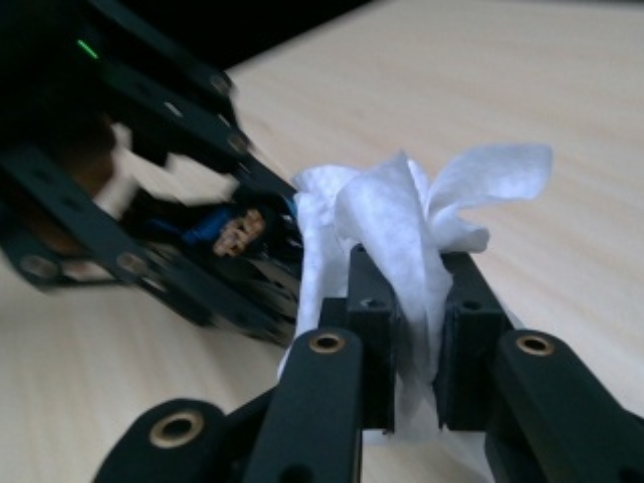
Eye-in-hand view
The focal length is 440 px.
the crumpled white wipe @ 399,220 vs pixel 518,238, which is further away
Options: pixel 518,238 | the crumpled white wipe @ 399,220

pixel 518,238

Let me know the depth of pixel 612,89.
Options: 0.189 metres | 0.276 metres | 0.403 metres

0.276 metres

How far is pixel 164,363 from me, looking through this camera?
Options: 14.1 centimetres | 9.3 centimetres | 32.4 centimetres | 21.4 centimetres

21.4 centimetres

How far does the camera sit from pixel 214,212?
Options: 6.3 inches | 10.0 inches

6.3 inches

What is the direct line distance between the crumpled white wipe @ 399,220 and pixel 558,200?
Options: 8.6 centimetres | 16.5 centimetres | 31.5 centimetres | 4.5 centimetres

16.5 centimetres

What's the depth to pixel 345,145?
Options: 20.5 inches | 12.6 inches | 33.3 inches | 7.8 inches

12.6 inches

